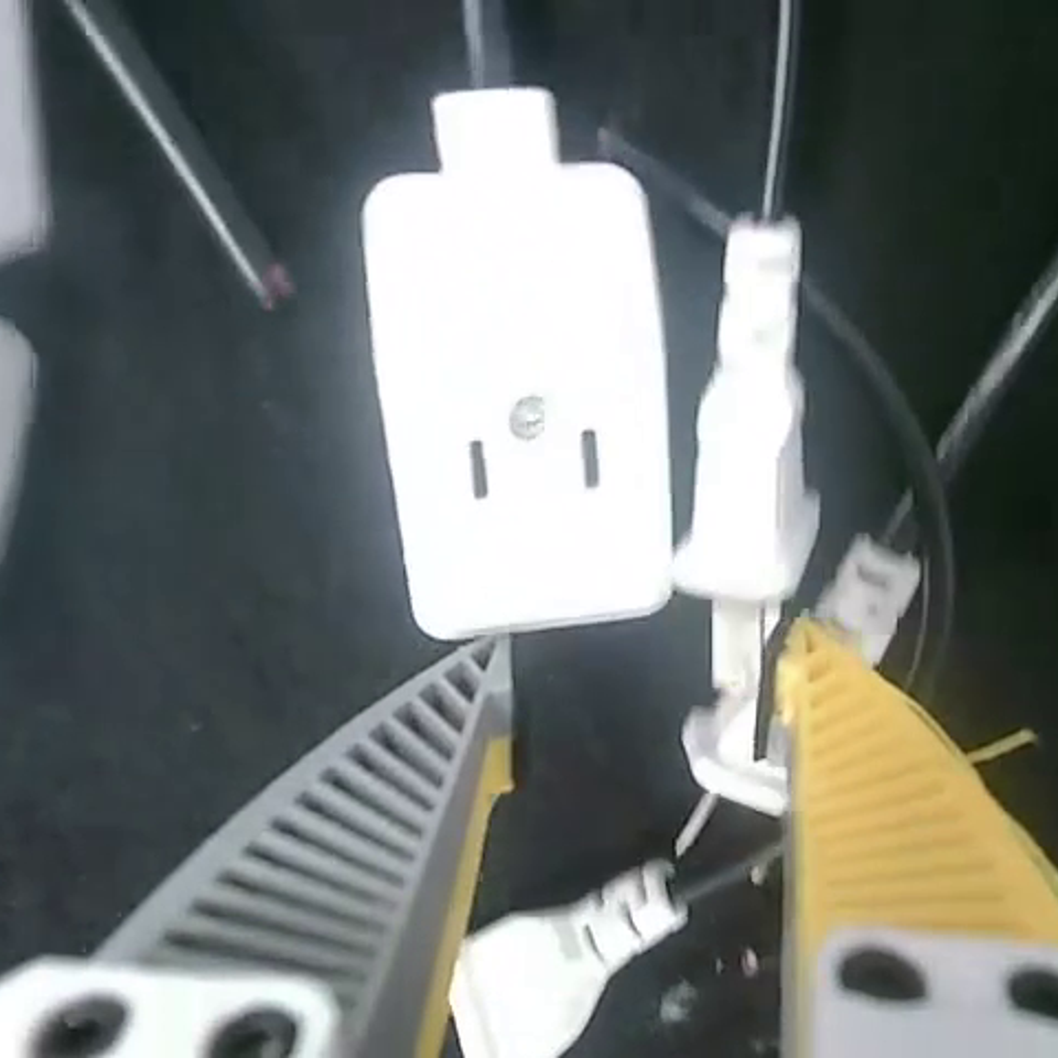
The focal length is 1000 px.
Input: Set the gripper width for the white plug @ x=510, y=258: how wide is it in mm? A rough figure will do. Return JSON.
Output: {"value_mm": 29}
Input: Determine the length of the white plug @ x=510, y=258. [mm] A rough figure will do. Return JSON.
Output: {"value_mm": 57}
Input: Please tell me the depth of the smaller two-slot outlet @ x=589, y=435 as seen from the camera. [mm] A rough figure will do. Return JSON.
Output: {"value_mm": 107}
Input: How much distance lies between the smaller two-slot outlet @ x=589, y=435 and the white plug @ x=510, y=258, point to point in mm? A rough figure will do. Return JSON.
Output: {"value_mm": 20}
